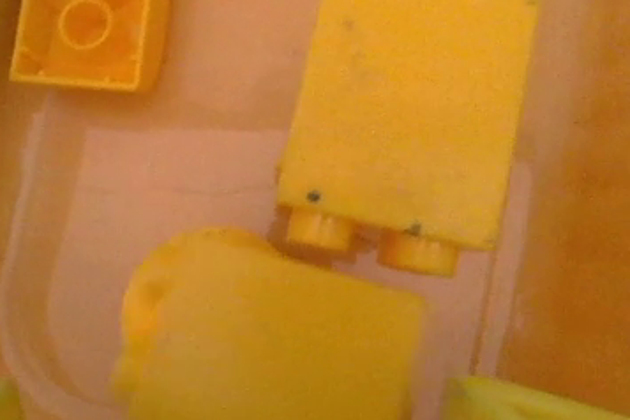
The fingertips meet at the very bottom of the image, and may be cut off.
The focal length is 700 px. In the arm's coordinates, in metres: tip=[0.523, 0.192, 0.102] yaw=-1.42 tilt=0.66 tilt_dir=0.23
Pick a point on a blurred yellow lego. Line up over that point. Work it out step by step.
Blurred yellow lego: at (263, 408)
Spot straight below the gripper: (238, 396)
Error right in the image ≈ 0.004 m
Error up in the image ≈ -0.002 m
Image right, in the arm's axes = (cos(yaw), sin(yaw)) = (cos(-1.42), sin(-1.42)) = (0.150, -0.989)
Image up, in the arm's axes = (-sin(yaw), cos(yaw)) = (0.989, 0.150)
Move = error right × image right + error up × image up = 0.004 × (0.150, -0.989) + (-0.002) × (0.989, 0.150) = (-0.001, -0.004) m
New position = tip + move = (0.523, 0.192) + (-0.001, -0.004) = (0.522, 0.188) m
Length of the move = √((-0.001)² + (-0.004)²) = 0.004 m
Lined up already (within 0.02 m)? 0.004 < 0.02, so yes
